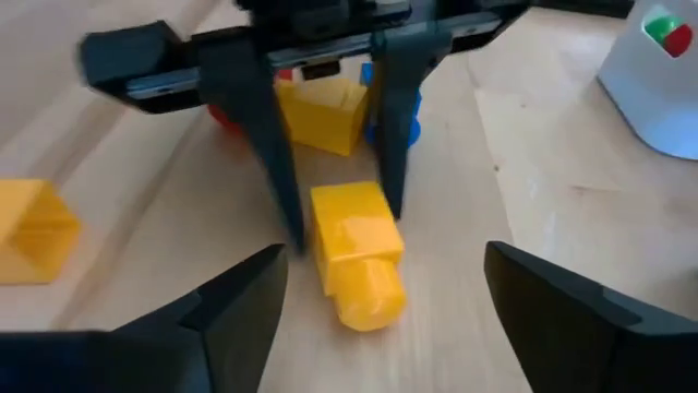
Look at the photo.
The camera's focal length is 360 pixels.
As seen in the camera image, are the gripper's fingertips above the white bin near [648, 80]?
No.
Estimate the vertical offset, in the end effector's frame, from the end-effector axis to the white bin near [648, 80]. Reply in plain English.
4.6 cm up relative to the gripper axis.
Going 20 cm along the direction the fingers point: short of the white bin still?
no
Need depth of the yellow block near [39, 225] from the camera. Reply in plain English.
It's 14.6 cm away.
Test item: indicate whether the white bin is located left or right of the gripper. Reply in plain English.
Easy: right.
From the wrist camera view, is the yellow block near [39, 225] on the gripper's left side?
yes
